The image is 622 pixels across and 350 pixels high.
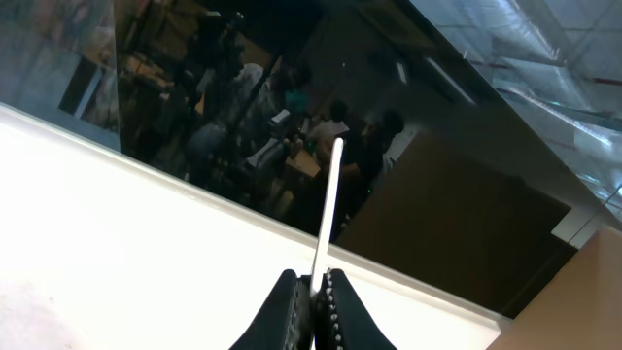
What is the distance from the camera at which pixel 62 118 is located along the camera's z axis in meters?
0.450

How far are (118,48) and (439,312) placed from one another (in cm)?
86.9

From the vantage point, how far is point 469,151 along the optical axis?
2.210ft

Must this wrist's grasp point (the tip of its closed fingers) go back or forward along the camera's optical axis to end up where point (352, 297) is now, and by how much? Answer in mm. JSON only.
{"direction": "back", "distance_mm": 21}

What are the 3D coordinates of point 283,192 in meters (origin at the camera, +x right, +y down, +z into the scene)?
(-0.056, 0.033, 0.588)

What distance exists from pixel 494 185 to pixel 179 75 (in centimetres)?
69.8

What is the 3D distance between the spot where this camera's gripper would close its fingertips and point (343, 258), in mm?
573

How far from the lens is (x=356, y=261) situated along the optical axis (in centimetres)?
67.1

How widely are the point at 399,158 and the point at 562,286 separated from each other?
2.142ft

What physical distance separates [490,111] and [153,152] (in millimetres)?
643

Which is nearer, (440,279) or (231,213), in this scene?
(231,213)

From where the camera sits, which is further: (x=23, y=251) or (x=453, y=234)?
(x=453, y=234)

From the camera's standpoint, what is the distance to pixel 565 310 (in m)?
0.834

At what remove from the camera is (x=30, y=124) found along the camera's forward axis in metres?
0.429

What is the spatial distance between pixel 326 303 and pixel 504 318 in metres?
1.120

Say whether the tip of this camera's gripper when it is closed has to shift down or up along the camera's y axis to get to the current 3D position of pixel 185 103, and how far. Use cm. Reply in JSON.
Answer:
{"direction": "up", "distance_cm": 14.4}

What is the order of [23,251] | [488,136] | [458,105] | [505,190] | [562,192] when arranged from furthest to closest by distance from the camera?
1. [562,192]
2. [505,190]
3. [488,136]
4. [458,105]
5. [23,251]

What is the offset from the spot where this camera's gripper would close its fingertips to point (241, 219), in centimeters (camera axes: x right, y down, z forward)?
(-11.9, 4.0, 43.3)

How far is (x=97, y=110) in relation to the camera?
460 mm

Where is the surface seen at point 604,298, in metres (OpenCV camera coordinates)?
(0.720, 0.307, 0.776)

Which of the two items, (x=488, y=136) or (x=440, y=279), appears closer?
(x=488, y=136)

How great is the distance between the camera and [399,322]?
2.502ft

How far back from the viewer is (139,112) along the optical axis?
0.474 m

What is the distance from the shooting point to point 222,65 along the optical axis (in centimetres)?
47.9

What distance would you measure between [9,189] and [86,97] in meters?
0.153

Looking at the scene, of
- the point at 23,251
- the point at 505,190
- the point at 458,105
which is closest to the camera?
the point at 23,251

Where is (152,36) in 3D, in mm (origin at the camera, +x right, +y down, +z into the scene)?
(-228, -196, 443)
